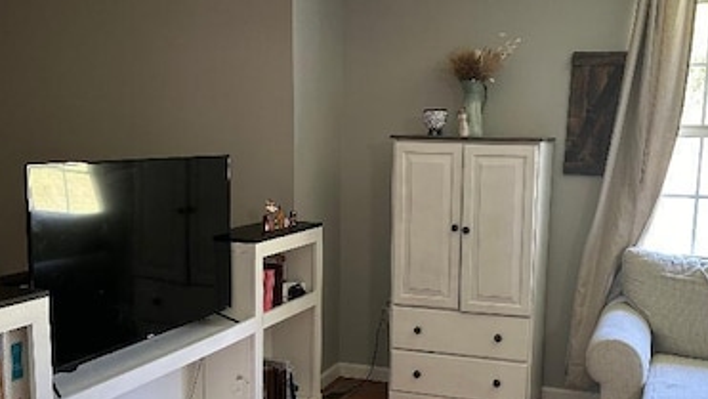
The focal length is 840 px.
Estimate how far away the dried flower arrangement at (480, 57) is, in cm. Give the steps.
Edge pixels: (449, 68), (521, 42)
True size: about 37.1 cm
Size in pixels = sqrt((521 - 449)^2 + (68 - 42)^2) = 77 px
Depth = focal length * true size / size in pixels = 840 * 37.1 / 77 = 404.7 cm
